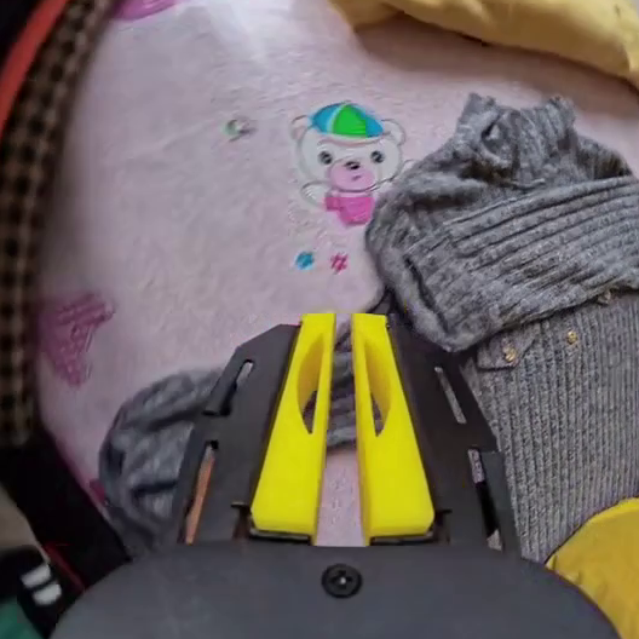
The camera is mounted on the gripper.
1. In three-dimensional space, how far apart are the surface at (246,186) and the surface at (490,55)? Report lengths in centimeters.
Roughly 34.9 cm
2. Tell me the distance from the camera to the surface at (127,209). Report lengths in centimeters.
Roughly 27.0 cm
3. How far back from the lens is the surface at (615,337)? Report lengths in centimeters.
Roughly 38.1 cm
4. The surface at (183,209) vs the surface at (489,396), which is nearer the lens?
The surface at (183,209)
5. please estimate depth for the surface at (246,186)
Report lengths in centimeters.
Roughly 28.6 cm
6. The surface at (131,393) — depth? Report lengths in centimeters.
Roughly 28.2 cm
7. How distant is the surface at (183,209) from the surface at (615,337)? Report lengths in centimeters.
Roughly 57.2 cm
8. Looking at this photo, what's the depth of the surface at (490,55)? Report lengths in centimeters.
Roughly 31.5 cm
